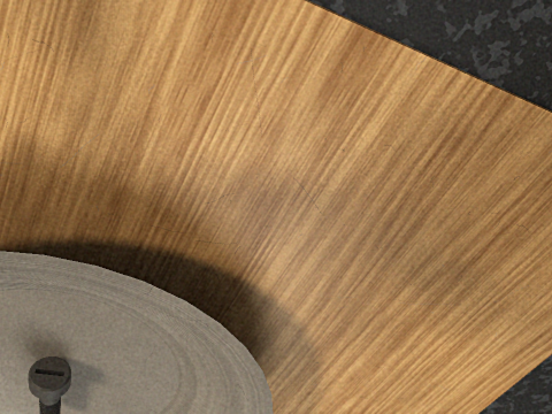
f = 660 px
The point at (493, 242) and the plate near (90, 330) sit about 14.6 cm from each other.
The estimated depth of the plate near (90, 330) from the camera is 24.1 cm.
The estimated depth of the bolt near (50, 383) from the camera is 24.2 cm.
In this image, the depth of the point at (204, 117) is roughly 18.5 cm.
Looking at the point at (9, 221) and the point at (207, 24), what sits nearer the lens is the point at (207, 24).
Relative to the camera, the point at (493, 242) sits at a depth of 21.9 cm.
